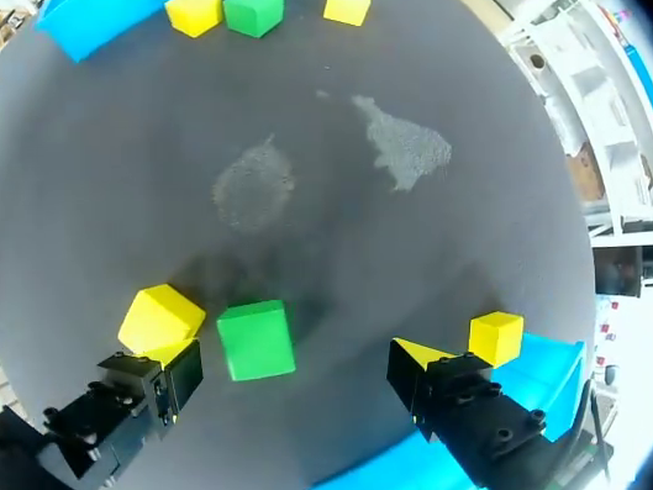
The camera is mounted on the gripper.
[request] Compared with the green cube at 256,341, is the spot at 337,303 closer to the camera? Answer yes or no.
[reply] no
[request] Determine the distance from the green cube at 256,341 to the bench at 298,149.
[reply] 99 mm
[request] What's the range from the camera to the bench at 298,149?
[reply] 135 mm
[request] Which is the closer of the two, the spot at 386,96 or the spot at 435,427?
[reply] the spot at 435,427
[request] Depth order question: does the spot at 465,248 come after the spot at 298,356 going away from the camera? Answer yes or no.
[reply] yes
[request] distance from the spot at 375,189 to the spot at 435,427?
[reply] 118 mm
[request] What's the camera depth reading for the spot at 116,130?
[reply] 116 mm
